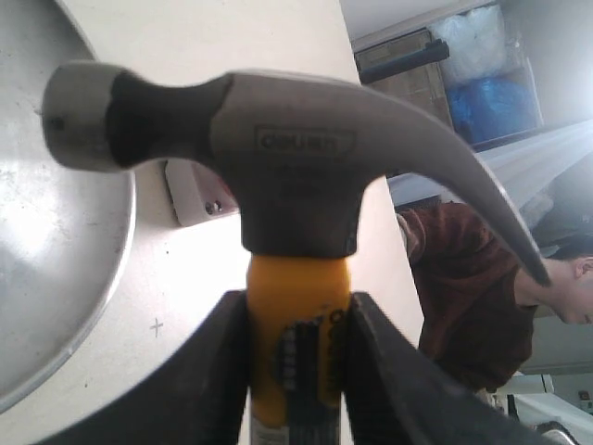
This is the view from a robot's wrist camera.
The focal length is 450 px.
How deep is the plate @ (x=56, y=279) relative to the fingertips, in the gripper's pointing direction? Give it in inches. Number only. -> 2.7
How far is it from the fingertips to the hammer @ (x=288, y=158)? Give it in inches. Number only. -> 2.1
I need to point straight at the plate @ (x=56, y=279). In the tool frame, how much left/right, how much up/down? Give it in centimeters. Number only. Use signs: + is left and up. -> +10.2, -2.6
